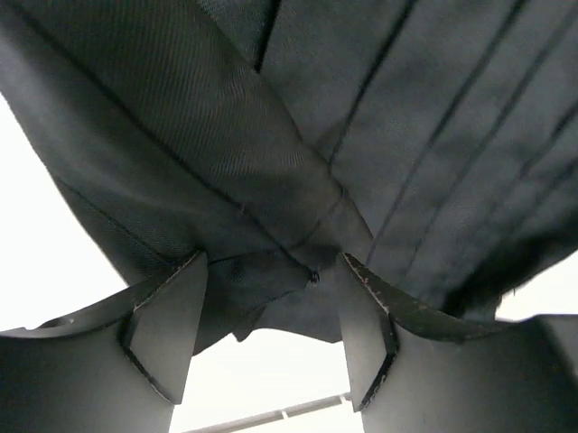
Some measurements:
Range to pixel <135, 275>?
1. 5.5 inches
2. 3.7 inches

1

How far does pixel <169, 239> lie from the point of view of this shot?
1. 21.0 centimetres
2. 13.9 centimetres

2

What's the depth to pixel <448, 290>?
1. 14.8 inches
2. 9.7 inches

2

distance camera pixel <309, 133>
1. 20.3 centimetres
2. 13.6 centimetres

2

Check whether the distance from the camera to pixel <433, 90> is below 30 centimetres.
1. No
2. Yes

2

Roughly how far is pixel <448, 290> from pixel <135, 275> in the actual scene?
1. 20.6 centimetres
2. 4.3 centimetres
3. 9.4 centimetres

1

